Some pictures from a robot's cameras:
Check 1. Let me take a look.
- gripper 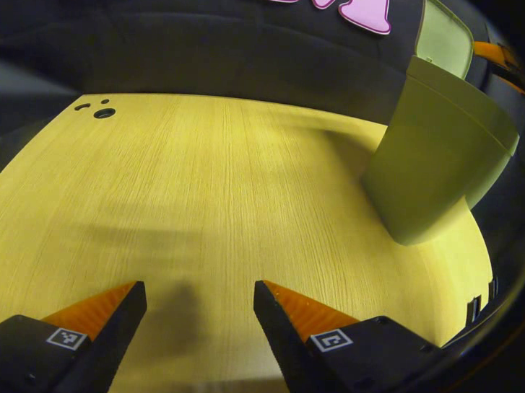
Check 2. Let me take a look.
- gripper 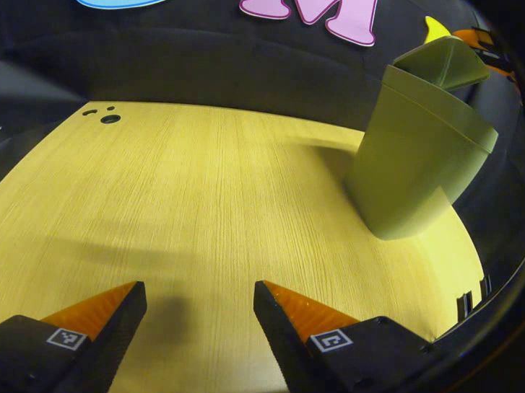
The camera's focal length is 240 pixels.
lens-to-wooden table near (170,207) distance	31.9 centimeters
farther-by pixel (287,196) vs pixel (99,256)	18.2 centimeters
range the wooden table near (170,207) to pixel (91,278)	16.4 centimeters
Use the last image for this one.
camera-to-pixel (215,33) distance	39.5 centimeters
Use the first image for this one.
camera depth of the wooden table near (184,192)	30.8 centimeters
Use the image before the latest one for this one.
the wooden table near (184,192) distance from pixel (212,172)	6.6 centimeters
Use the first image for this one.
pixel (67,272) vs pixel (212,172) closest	Pixel (67,272)
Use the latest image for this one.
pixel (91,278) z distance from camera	19.8 centimeters
